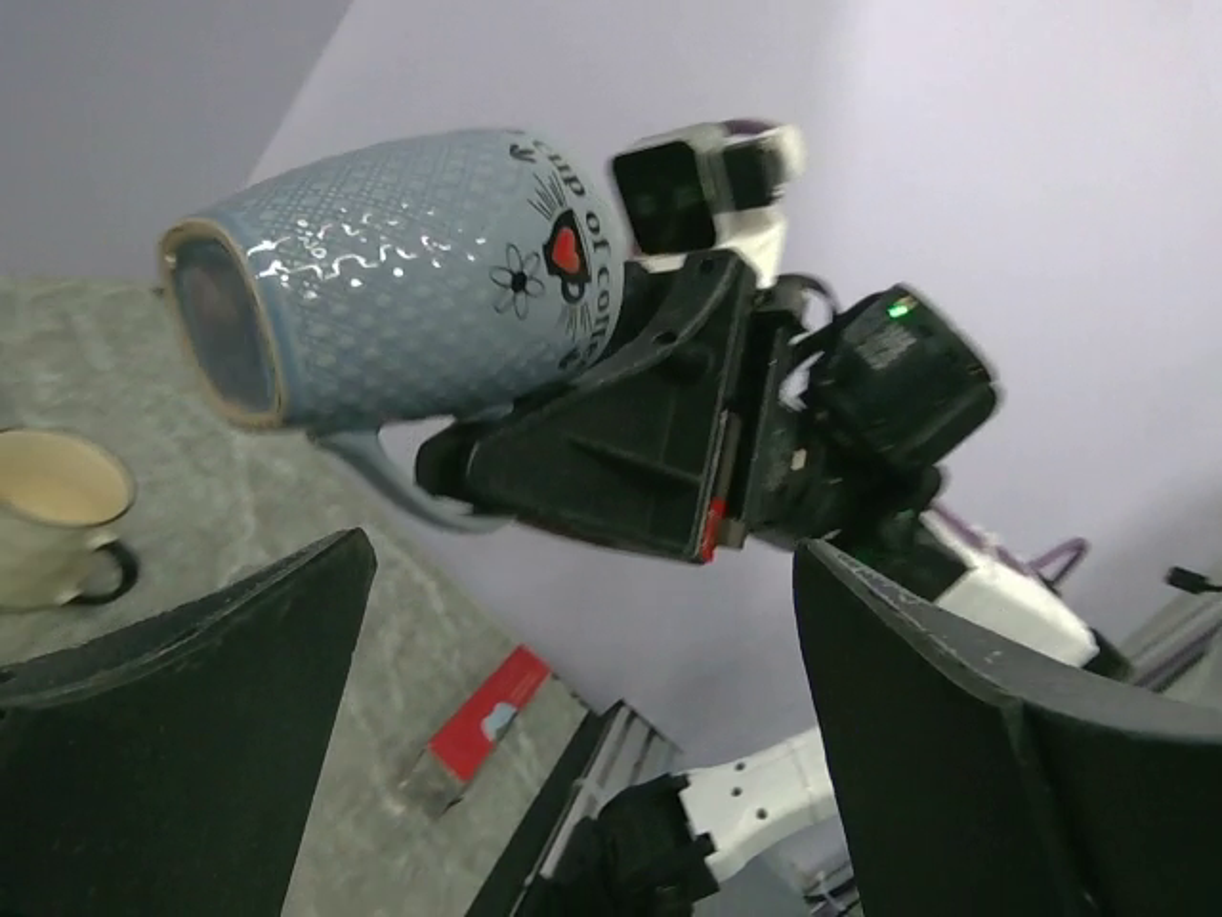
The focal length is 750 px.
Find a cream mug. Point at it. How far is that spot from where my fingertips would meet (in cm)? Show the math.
Where the fingertips would meet: at (578, 552), depth ≈ 14.9 cm
Cream mug: at (65, 488), depth ≈ 50.7 cm
Forward = object depth - fingertip depth = 50.7 - 14.9 = 35.8 cm
Right of the fingertips ≈ -36.6 cm
Down from the fingertips ≈ -0.1 cm
Straight-line distance = √(forward² + right² + down²) = √(35.8² + (-36.6)² + (-0.1)²) = 51.2 cm
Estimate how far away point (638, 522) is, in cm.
22.5
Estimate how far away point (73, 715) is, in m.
0.07
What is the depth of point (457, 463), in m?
0.19
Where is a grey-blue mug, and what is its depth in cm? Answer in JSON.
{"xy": [413, 277], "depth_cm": 14.4}
